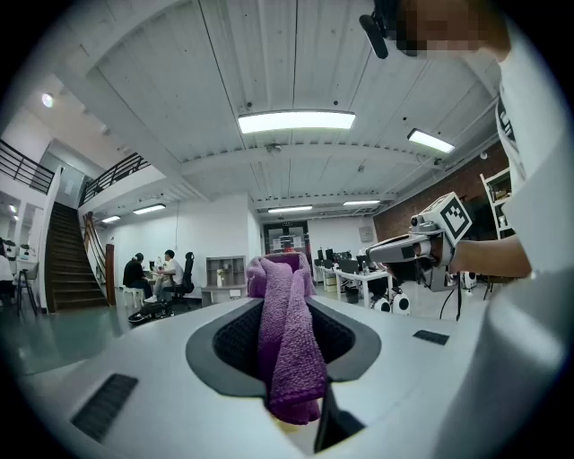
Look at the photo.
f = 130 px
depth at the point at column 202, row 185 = 260 cm
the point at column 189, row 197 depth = 302 cm
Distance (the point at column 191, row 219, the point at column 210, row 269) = 133 cm
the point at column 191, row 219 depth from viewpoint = 293 cm
